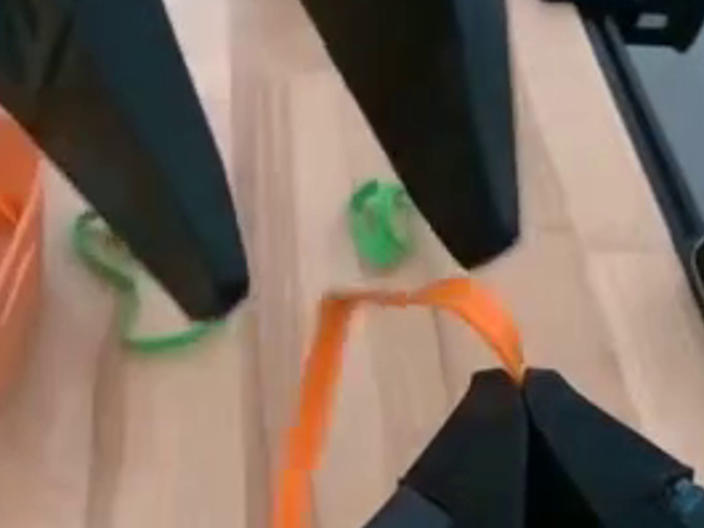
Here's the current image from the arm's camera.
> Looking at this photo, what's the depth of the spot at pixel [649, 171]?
388 millimeters
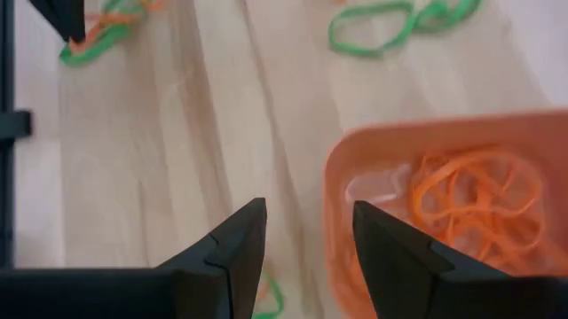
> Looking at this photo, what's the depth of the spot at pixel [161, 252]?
213 millimeters
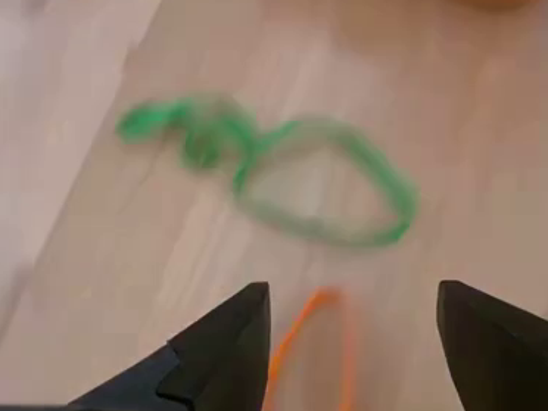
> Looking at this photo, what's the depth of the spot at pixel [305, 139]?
193 millimeters
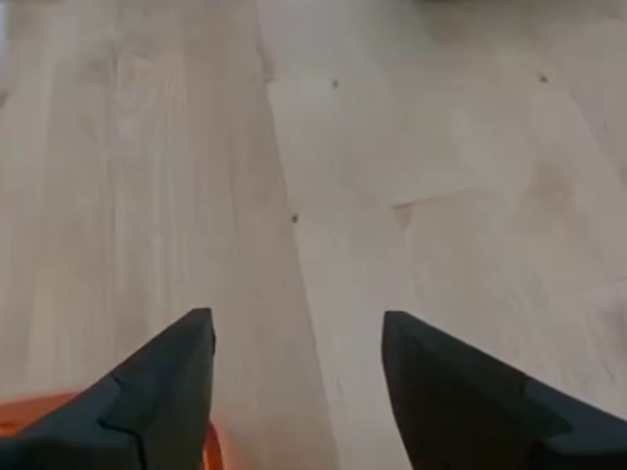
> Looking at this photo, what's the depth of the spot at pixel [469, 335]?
208 millimeters
